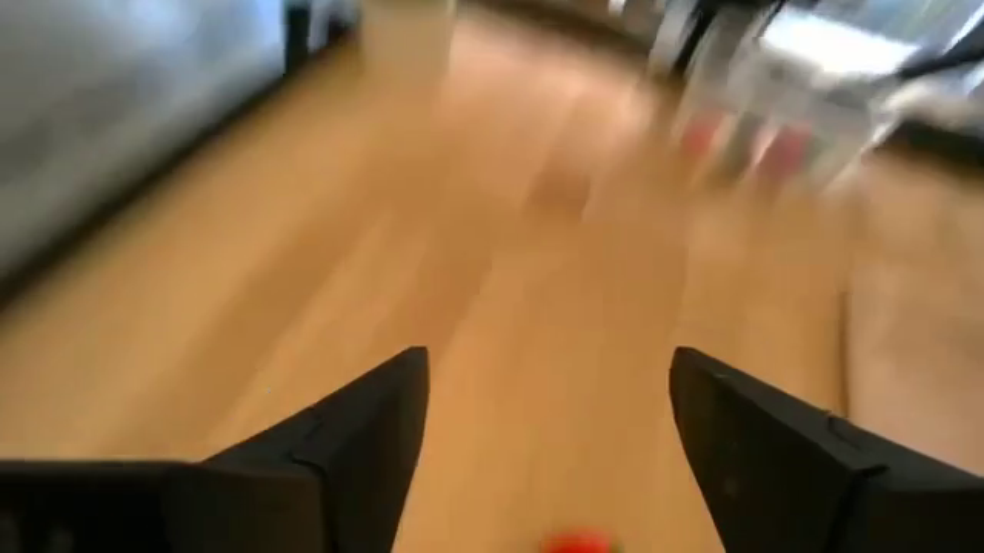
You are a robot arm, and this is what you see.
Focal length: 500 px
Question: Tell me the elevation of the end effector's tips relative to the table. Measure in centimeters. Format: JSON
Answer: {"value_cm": 18.6}

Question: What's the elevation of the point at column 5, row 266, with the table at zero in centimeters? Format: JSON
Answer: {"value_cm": 1.6}

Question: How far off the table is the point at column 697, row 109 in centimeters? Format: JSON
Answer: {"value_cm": 4.8}

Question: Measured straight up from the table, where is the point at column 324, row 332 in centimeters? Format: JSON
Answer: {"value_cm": 0.0}

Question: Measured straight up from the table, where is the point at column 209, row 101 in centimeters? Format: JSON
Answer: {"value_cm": 1.8}

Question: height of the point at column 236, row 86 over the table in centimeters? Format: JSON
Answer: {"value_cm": 1.6}

